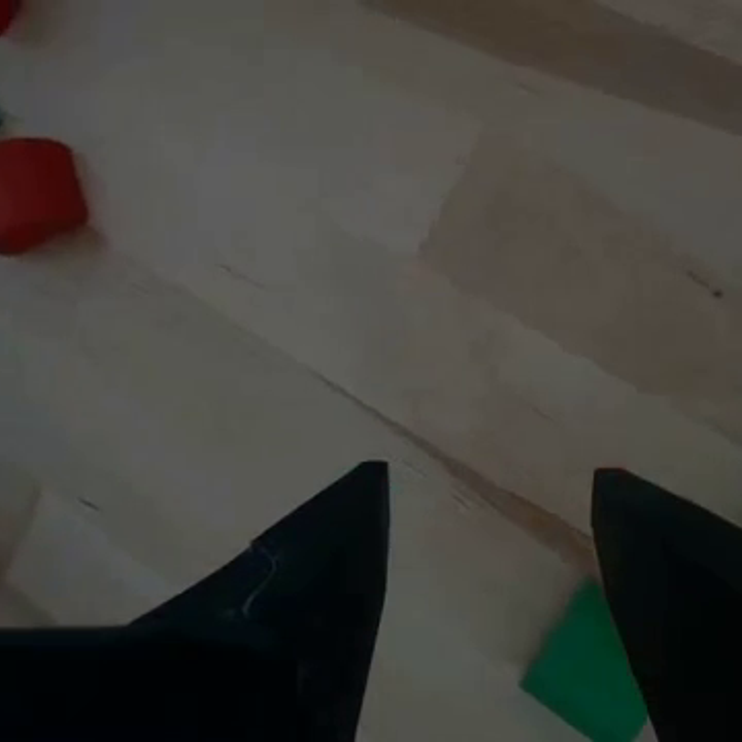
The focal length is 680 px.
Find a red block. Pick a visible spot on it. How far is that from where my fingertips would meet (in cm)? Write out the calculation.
Where the fingertips would meet: pixel (499, 488), depth ≈ 10.9 cm
Red block: pixel (23, 178), depth ≈ 23.2 cm
Forward = object depth - fingertip depth = 23.2 - 10.9 = 12.3 cm
Right of the fingertips ≈ -15.3 cm
Down from the fingertips ≈ -8.6 cm
Straight-line distance = √(forward² + right² + down²) = √(12.3² + (-15.3)² + (-8.6)²) = 21.4 cm
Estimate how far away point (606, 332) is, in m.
0.197
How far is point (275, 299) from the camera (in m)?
0.225
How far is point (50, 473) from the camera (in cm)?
25.0
